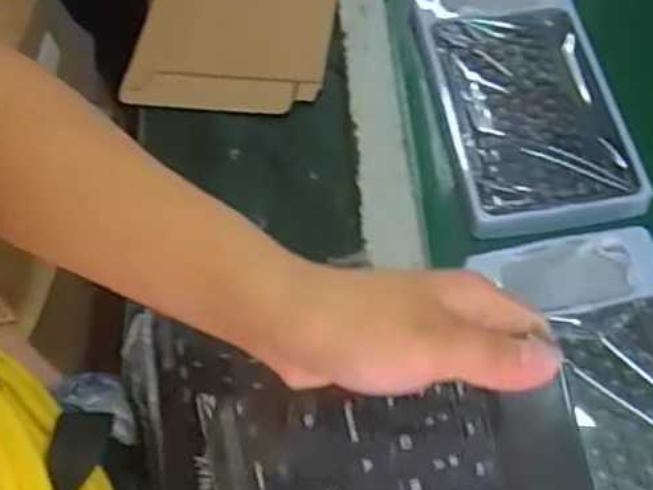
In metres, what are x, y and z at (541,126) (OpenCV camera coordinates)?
(0.209, -0.116, 0.716)

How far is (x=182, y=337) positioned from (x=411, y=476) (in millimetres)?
255

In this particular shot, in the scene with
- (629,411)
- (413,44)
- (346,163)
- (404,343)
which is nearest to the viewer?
(404,343)

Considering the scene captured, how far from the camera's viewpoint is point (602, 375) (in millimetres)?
567

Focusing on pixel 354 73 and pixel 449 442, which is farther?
pixel 354 73

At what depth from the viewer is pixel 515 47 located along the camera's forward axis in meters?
0.77

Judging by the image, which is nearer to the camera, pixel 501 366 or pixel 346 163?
pixel 501 366

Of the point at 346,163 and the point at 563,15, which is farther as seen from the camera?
the point at 563,15

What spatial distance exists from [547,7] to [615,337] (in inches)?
16.26

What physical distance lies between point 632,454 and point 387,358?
34.4 centimetres

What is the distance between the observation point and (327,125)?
0.76 m

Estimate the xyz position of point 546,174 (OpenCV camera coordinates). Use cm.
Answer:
(20.4, -6.6, 67.9)

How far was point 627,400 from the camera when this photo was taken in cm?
55.5

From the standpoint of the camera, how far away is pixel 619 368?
0.57 metres

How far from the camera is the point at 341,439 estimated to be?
30.6 centimetres

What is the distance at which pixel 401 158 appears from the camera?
0.72 metres

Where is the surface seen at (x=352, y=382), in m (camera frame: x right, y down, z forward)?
(0.010, 0.052, 0.287)

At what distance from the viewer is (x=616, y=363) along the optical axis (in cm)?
56.8

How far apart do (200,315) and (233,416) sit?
0.04 m

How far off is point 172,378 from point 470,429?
0.811 feet

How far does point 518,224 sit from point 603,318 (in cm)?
12.2

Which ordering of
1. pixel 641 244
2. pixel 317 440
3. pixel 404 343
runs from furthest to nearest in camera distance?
1. pixel 641 244
2. pixel 317 440
3. pixel 404 343

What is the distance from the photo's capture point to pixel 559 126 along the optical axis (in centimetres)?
71.2
